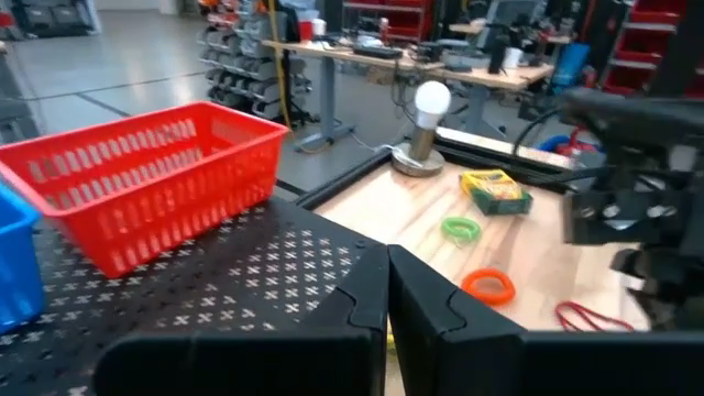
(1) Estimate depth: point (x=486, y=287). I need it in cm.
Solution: 40.1 centimetres
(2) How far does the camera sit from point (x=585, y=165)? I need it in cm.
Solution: 63.7 centimetres
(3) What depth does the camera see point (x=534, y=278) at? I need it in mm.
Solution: 416 millimetres
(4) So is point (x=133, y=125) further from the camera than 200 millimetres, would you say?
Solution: yes
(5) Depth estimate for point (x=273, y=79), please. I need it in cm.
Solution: 288.2 centimetres
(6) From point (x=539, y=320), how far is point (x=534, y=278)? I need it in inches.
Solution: 2.6 inches
